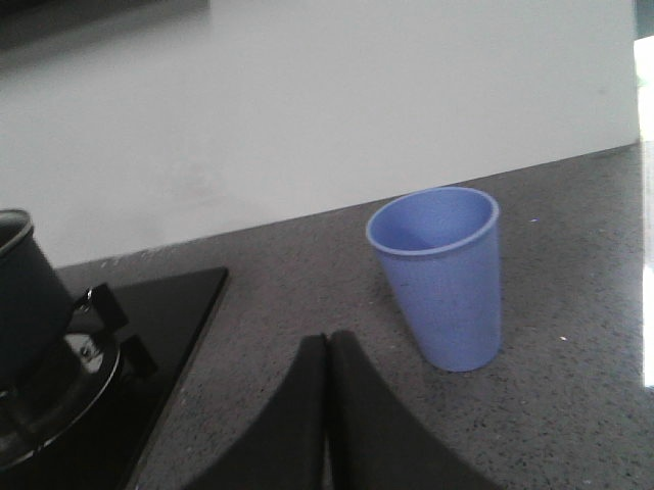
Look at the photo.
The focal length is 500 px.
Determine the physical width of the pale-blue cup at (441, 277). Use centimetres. The pale-blue cup at (441, 277): about 6.8 cm.
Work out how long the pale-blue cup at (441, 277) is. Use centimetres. 12.2 cm end to end.
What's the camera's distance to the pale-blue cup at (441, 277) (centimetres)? The camera is 28.5 cm from the pale-blue cup at (441, 277).
